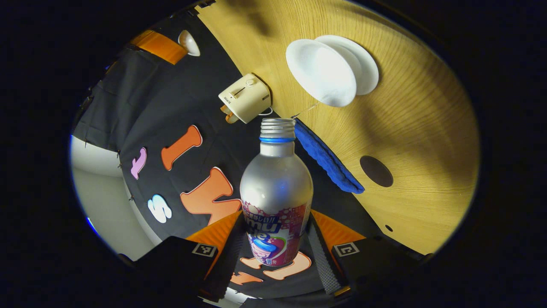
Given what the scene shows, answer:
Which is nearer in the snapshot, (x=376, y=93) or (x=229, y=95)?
(x=376, y=93)

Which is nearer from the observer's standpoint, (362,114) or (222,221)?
(222,221)

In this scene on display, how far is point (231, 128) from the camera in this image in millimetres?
582

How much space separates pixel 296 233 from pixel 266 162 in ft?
0.249

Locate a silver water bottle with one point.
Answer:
[275,188]

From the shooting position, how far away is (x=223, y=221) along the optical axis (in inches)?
4.22

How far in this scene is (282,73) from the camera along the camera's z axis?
0.248 meters

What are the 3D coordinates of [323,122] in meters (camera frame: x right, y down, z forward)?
(0.112, -0.085, 0.282)

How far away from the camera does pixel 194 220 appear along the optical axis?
19.22 inches

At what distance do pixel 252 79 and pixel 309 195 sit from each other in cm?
40.7

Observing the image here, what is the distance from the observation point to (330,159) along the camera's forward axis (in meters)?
0.351

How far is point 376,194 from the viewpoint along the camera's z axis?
0.275 m

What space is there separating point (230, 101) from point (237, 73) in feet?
1.276

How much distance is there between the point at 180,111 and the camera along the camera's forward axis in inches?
22.40

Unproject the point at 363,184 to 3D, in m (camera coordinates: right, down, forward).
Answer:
(0.247, 0.086, 0.308)

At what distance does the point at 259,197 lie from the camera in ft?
0.297

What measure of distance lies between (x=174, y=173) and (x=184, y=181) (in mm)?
83

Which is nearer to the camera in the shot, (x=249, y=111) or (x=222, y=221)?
(x=222, y=221)

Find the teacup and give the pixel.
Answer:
(320, 72)

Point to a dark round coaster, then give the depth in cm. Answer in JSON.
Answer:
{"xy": [375, 171], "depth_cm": 21.4}
